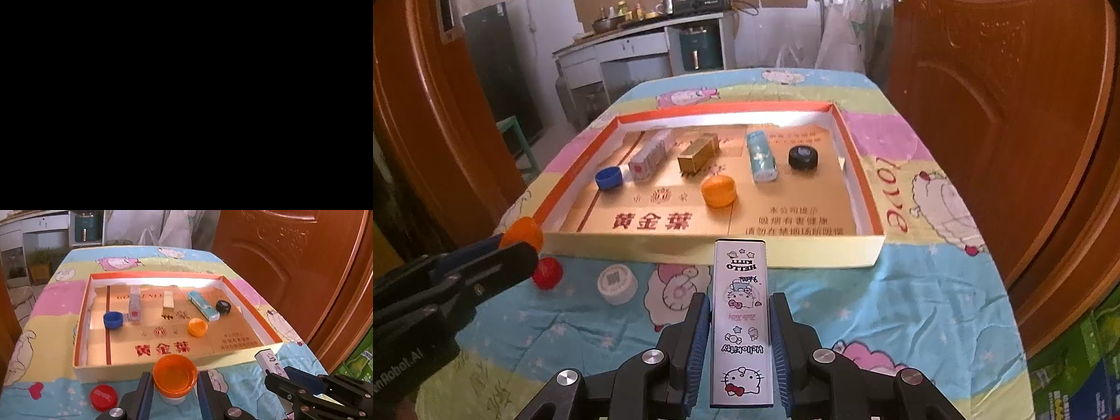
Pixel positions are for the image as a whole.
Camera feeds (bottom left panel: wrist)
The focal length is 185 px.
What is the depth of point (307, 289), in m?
0.530
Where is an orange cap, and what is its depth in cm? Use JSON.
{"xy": [175, 375], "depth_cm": 12.0}
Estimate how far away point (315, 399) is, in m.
0.109
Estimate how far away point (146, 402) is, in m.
0.086
